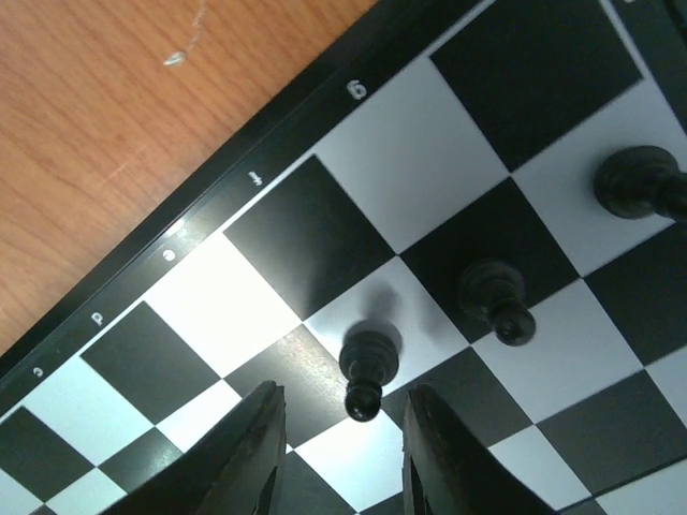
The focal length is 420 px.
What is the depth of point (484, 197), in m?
0.096
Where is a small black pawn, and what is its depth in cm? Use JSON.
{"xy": [640, 182], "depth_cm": 8.2}
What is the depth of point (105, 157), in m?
0.120
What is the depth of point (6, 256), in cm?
13.5
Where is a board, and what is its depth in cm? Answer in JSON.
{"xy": [442, 142], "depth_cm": 9.3}
